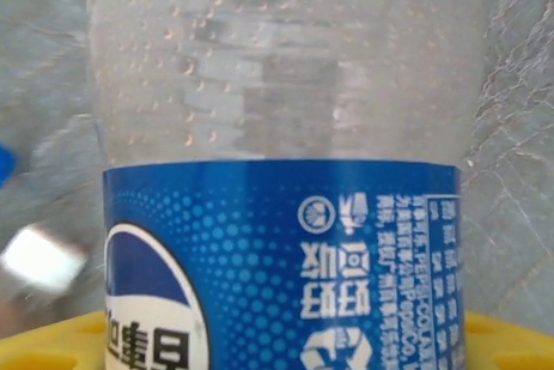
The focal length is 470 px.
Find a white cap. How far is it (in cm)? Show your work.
Position in the image: (35, 255)
Edges: (10, 242), (76, 277)
Apparent span = √((76 − 10)² + (277 − 242)²) = 75 px
Actual span ≈ 3.0 cm
Depth = focal length × actual span / apparent span = 470 × 3.0 / 75 = 18.8 cm
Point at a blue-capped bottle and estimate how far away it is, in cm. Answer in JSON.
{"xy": [287, 14], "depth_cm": 6.5}
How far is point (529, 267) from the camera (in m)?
0.160
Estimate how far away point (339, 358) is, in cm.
5.1
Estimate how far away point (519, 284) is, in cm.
16.0
